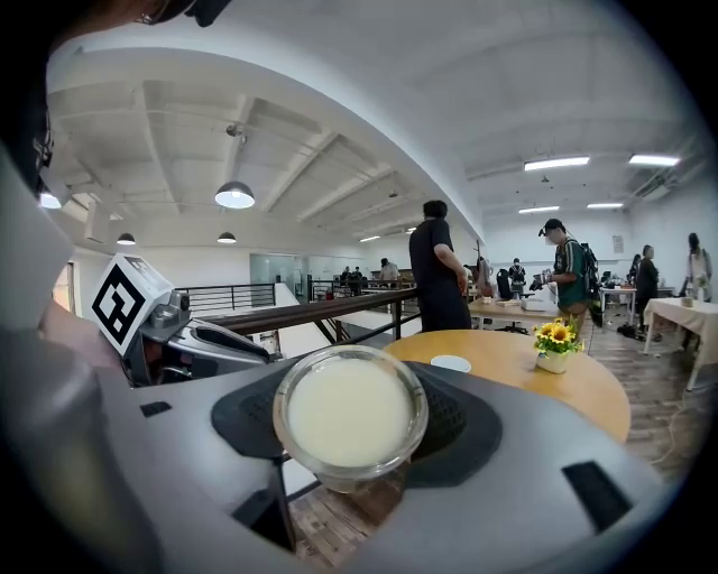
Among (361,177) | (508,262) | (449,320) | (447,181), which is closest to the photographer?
(449,320)

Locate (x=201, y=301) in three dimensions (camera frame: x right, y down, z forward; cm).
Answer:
(-492.1, 55.4, 429.1)

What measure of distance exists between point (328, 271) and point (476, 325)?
18.552 ft

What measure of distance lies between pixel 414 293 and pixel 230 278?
6071 mm

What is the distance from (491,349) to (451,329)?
16.74 inches

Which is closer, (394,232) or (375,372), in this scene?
(375,372)

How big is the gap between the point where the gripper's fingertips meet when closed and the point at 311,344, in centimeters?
397.9

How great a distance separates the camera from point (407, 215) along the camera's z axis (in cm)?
579.0

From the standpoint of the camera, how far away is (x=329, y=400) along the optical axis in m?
0.067

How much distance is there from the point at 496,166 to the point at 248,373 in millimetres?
4866

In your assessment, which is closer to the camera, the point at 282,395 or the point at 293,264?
the point at 282,395

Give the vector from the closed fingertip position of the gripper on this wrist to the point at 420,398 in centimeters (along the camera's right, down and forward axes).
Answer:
(3.5, -0.2, -4.2)

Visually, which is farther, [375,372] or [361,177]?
[361,177]

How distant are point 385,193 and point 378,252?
9.599ft

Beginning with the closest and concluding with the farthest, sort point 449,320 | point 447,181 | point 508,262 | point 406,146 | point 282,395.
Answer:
point 282,395
point 449,320
point 406,146
point 447,181
point 508,262

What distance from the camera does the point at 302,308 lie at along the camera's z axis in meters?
0.668

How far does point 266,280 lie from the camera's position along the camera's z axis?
6.023 meters

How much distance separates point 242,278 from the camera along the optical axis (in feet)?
17.510

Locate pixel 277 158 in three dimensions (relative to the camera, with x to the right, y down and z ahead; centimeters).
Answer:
(-171.6, -274.0, 303.1)

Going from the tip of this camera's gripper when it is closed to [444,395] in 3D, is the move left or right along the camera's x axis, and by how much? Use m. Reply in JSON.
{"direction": "right", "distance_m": 0.042}

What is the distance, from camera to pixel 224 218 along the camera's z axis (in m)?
4.656

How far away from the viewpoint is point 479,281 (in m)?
2.479

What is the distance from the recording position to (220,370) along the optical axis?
0.402ft

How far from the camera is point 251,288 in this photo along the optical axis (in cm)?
556.2

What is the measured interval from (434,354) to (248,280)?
6386mm

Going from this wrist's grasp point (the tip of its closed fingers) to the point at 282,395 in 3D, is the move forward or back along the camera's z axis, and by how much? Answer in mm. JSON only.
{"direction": "back", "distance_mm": 43}

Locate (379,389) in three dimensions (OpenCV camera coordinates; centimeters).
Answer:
(1.1, 4.9, 7.0)
